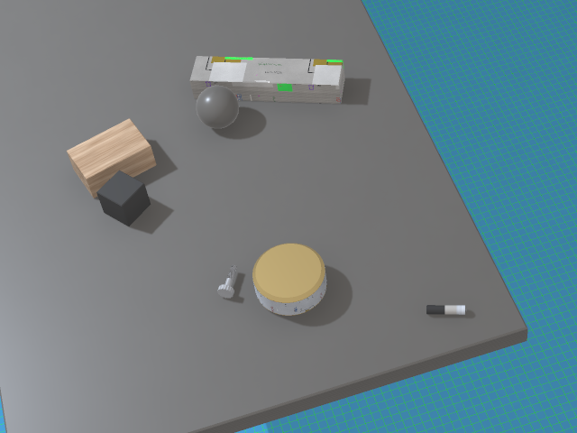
Question: From where this photo was taken, how far away is pixel (279, 294) in feet? Round it.
Answer: Along the camera's viewing axis, pixel (279, 294) is 4 ft out.

Question: From where this photo was taken, how far away is the block near (123, 198) in feet? Round it.
Answer: Along the camera's viewing axis, the block near (123, 198) is 5 ft out.

Question: From where this photo was taken, how far away is the ball near (217, 106) in feet? Round it.
Answer: Along the camera's viewing axis, the ball near (217, 106) is 5 ft out.

Question: From where this photo was taken, how far away is the battery near (445, 309) in feet? Round it.
Answer: Along the camera's viewing axis, the battery near (445, 309) is 4 ft out.

Question: From where this photo was taken, how far away is pixel (274, 74) in feet? Round it.
Answer: Along the camera's viewing axis, pixel (274, 74) is 5 ft out.

Question: From where this photo was taken, how far away is the box near (271, 78) in feet? Round it.
Answer: Along the camera's viewing axis, the box near (271, 78) is 5 ft out.

Question: camera to pixel (269, 159) distance pls
[feet] Round it.
Answer: The camera is separated from pixel (269, 159) by 5 ft.

